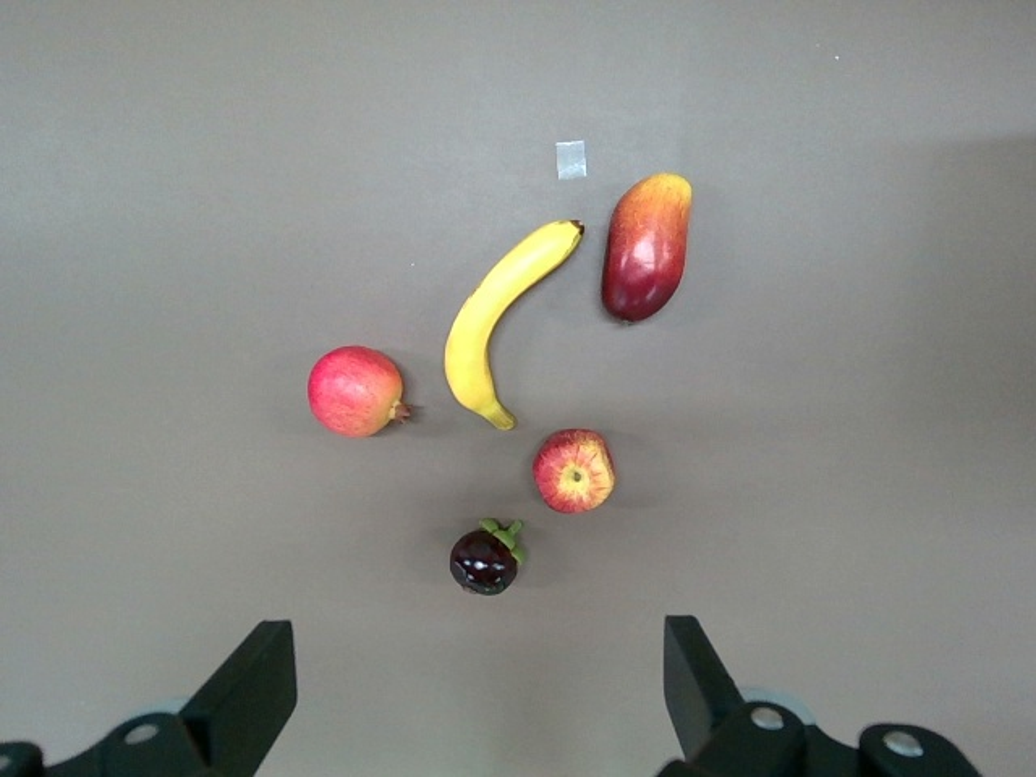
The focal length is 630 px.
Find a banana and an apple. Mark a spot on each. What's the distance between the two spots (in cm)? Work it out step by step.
Banana: at (552, 243), depth ≈ 51.0 cm
Apple: at (573, 470), depth ≈ 51.9 cm
Difference across the image ≈ 18.6 cm
Depth difference = 51.9 - 51.0 = 0.9 cm
Distance = √(difference across the image² + depth difference²) = √(18.6² + 0.9²) = 18.6 cm
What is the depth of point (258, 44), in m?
0.520
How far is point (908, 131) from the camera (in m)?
0.513
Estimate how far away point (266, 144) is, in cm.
53.5
